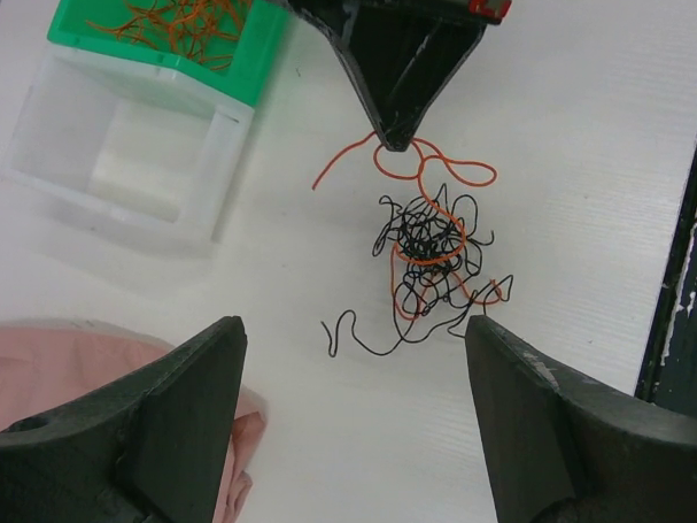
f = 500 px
Comparing point x=94, y=189 and point x=678, y=16, the more distant object is point x=94, y=189.
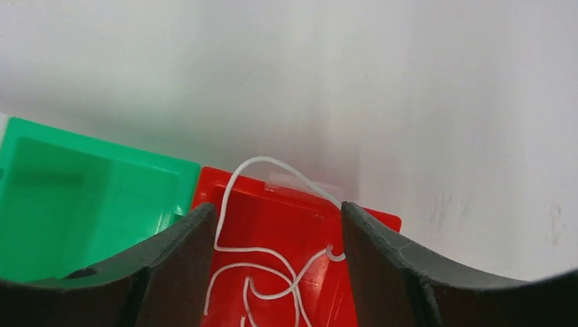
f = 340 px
Comparing point x=174, y=316 and point x=457, y=285, the more distant object is point x=174, y=316.
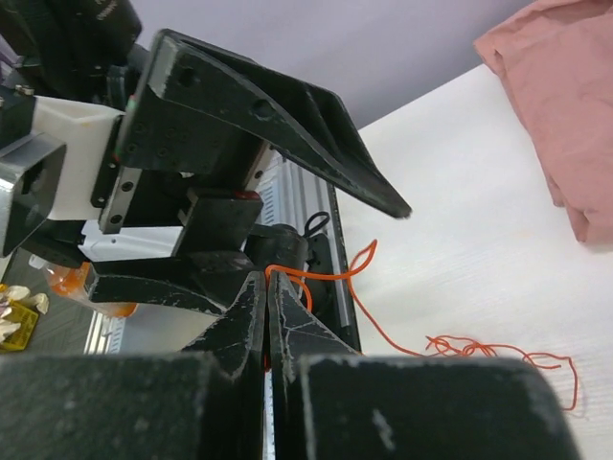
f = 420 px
Comparing point x=185, y=104 and point x=19, y=176, the more distant object is point x=185, y=104.
